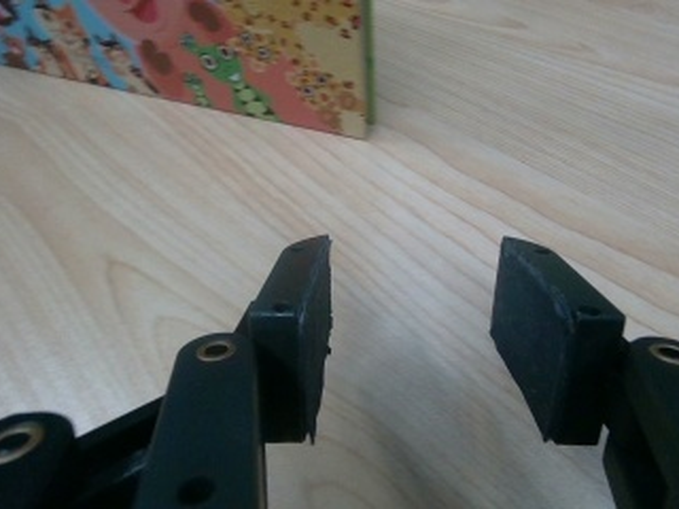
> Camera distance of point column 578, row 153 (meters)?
It's about 0.173 m away.
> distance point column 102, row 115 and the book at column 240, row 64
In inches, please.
The distance is about 2.9 in.
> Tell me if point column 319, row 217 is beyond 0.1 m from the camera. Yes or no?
yes
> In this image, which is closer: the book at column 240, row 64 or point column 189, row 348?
Point column 189, row 348 is closer.
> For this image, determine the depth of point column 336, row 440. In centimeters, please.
It's 11.7 cm away.
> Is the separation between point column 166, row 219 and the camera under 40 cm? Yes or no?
yes
